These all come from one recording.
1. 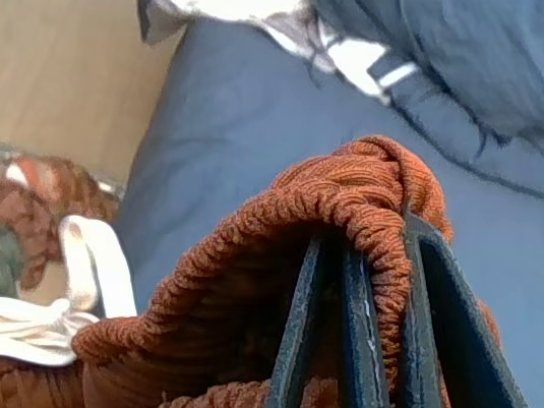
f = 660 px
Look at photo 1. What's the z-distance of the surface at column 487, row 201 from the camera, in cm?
103cm

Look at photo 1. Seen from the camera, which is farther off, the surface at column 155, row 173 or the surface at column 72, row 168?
the surface at column 72, row 168

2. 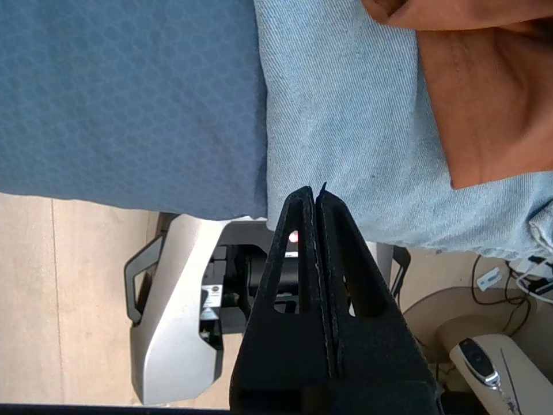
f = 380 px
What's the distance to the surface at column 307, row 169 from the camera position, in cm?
23cm

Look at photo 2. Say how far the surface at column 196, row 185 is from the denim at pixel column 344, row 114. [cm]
11cm

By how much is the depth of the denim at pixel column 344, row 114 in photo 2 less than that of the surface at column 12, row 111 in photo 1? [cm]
145cm

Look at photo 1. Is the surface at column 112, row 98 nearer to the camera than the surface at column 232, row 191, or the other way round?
the surface at column 232, row 191

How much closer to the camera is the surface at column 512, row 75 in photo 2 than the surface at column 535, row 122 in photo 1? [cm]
84cm

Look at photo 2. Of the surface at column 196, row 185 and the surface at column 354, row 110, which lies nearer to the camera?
the surface at column 354, row 110

